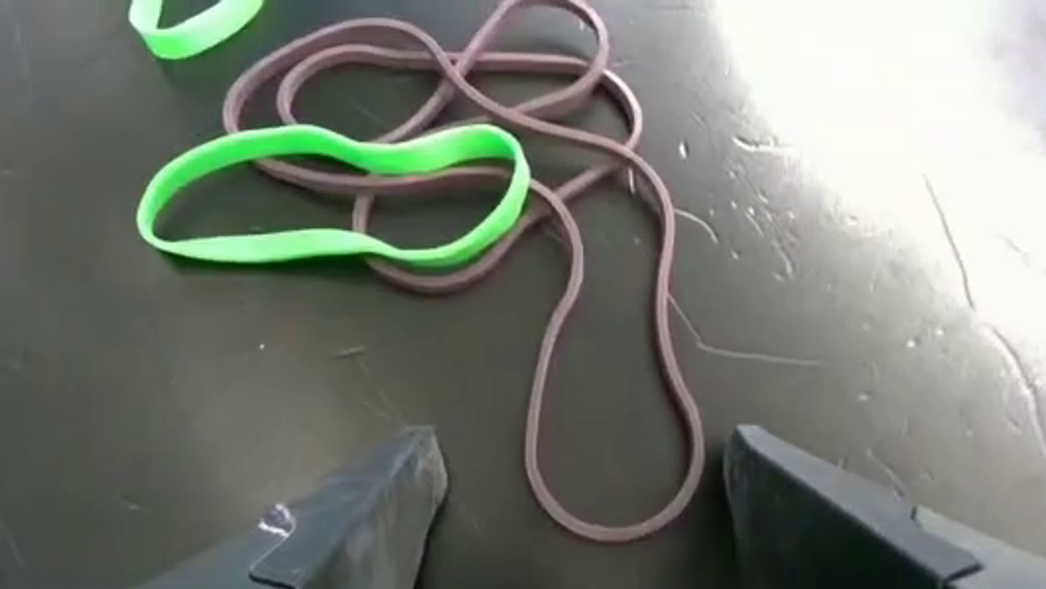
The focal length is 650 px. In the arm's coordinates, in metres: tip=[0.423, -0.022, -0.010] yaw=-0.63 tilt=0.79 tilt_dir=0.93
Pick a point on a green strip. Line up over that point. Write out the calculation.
Green strip: pixel (463, 144)
Going straight down, the gripper lands at: (594, 465)
Offset right in the picture ~ -0.024 m
Offset up in the picture ~ 0.060 m
Picture right, in the arm's axes = (cos(yaw), sin(yaw)) = (cos(-0.63), sin(-0.63)) = (0.808, -0.589)
Picture up, in the arm's axes = (-sin(yaw), cos(yaw)) = (0.589, 0.808)
Move = offset right * picture right + offset up * picture up = -0.024 * (0.808, -0.589) + 0.060 * (0.589, 0.808) = (0.016, 0.063) m
New position = tip + move = (0.423, -0.022) + (0.016, 0.063) = (0.439, 0.041) m
Distance to move = sqrt(0.016**2 + 0.063**2) = 0.065 m
Lined up before moving (within 0.02 m)? 0.065 >= 0.02, so no
